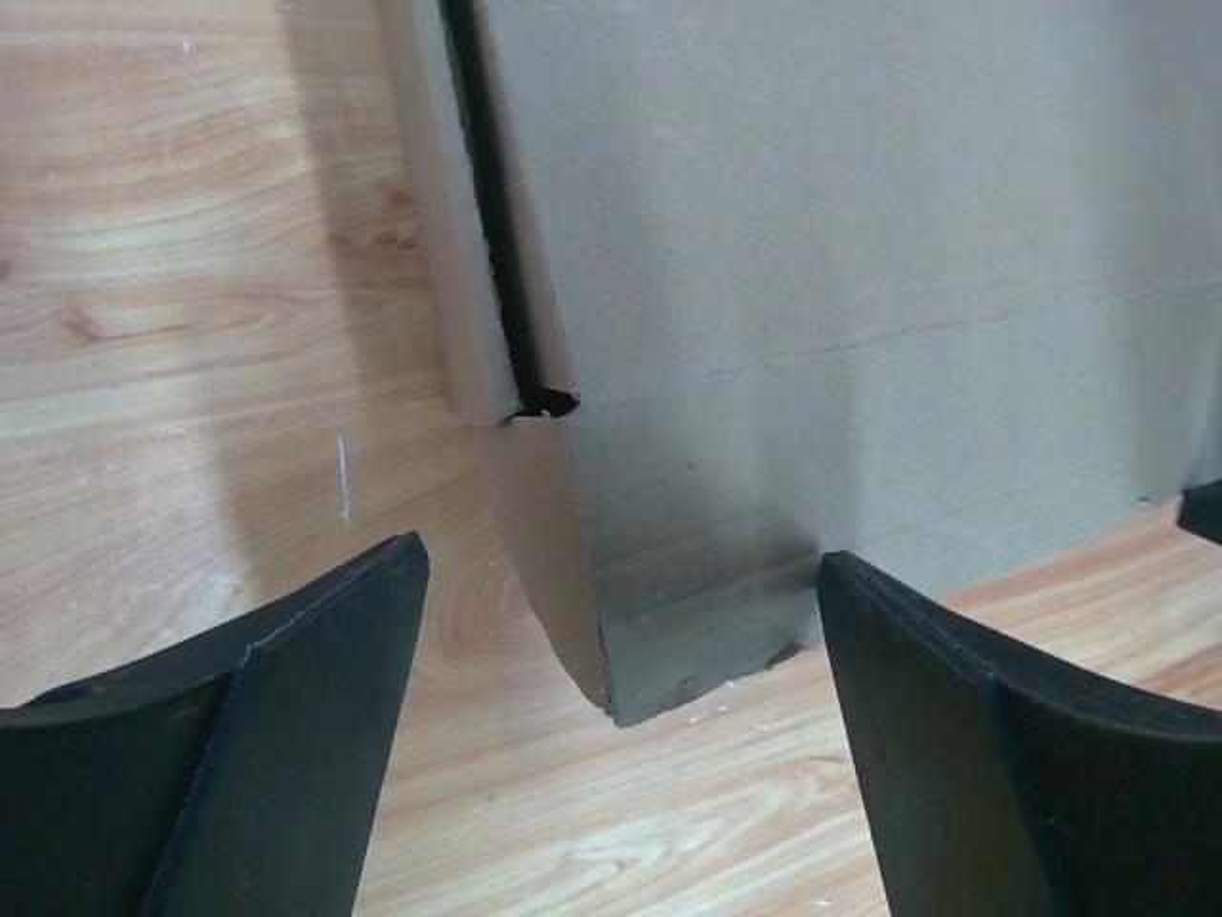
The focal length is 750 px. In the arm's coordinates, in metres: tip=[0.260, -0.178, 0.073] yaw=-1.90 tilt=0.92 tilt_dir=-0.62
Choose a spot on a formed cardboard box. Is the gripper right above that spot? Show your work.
Formed cardboard box: at (804, 277)
Spot straight below the gripper: (619, 558)
Gap right in the image ≈ 0.034 m
Gap up in the image ≈ 0.057 m
Image right, in the arm's axes = (cos(yaw), sin(yaw)) = (cos(-1.90), sin(-1.90)) = (-0.323, -0.946)
Image up, in the arm's axes = (-sin(yaw), cos(yaw)) = (0.946, -0.323)
Move = gap right · image right + gap up · image up = 0.034 · (-0.323, -0.946) + 0.057 · (0.946, -0.323) = (0.043, -0.051) m
Goal = tip + move = (0.260, -0.178) + (0.043, -0.051) = (0.303, -0.229) m
Distance to move = √(0.043² + (-0.051)²) = 0.067 m
Lined up (within 0.02 m)? 0.067 ≥ 0.02, so no
